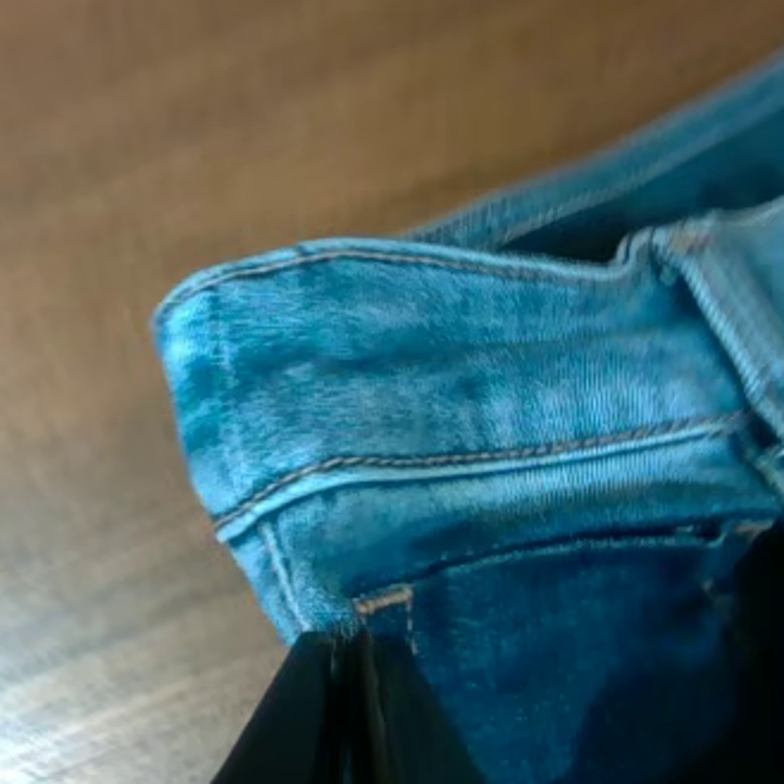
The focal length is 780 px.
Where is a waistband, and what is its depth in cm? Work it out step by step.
Location: (382, 361)
Endpoints: (624, 151), (738, 427)
Size in the image = √((738 − 624)² + (427 − 151)²) = 299 px
Real size ≈ 6.9 cm
Distance = focal length × real size ÷ size in the image = 780 × 6.9 ÷ 299 = 18.0 cm
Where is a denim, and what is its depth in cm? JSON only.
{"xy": [751, 337], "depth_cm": 16.6}
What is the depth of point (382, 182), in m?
0.20
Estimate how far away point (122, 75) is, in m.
0.21
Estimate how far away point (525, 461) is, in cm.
16.6
